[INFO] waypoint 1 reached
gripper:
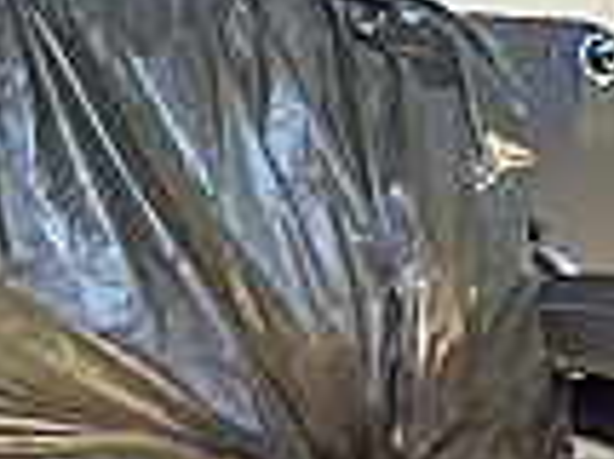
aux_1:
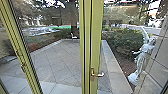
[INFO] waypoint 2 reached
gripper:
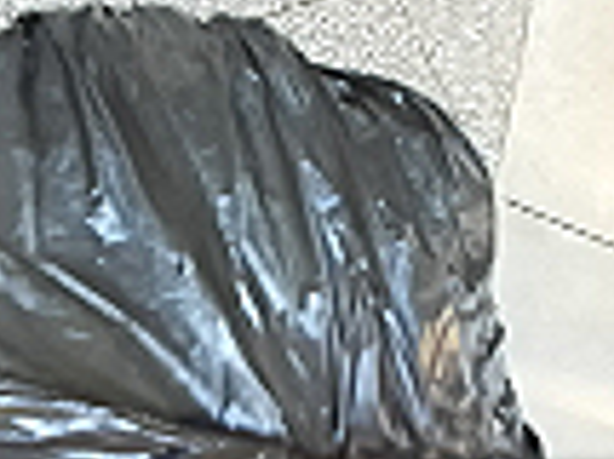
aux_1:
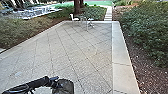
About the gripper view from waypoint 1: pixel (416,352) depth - 135mm
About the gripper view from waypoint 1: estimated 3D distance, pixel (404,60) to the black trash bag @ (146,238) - 95mm
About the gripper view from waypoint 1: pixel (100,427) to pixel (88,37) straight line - 108mm
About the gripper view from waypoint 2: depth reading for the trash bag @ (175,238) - 142mm
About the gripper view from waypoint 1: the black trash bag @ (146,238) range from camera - 132mm
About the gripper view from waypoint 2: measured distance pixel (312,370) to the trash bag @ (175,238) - 52mm
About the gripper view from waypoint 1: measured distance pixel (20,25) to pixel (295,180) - 92mm
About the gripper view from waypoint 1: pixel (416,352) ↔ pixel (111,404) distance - 79mm
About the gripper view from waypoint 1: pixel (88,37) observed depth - 141mm
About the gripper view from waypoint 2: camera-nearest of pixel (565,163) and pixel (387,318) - pixel (387,318)
